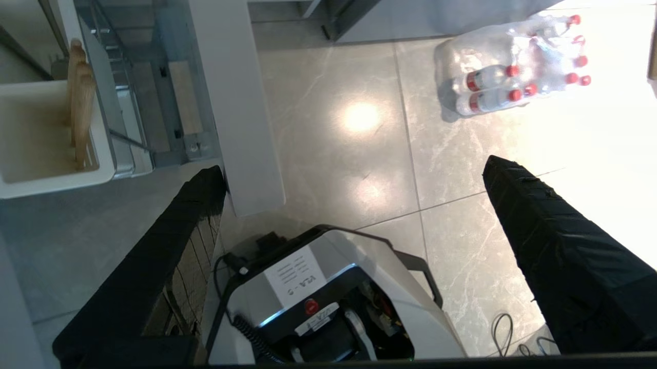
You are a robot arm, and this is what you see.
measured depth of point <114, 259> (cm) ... 74.4
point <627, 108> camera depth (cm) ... 137.6
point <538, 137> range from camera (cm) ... 121.4
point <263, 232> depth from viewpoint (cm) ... 86.9
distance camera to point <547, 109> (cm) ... 121.5
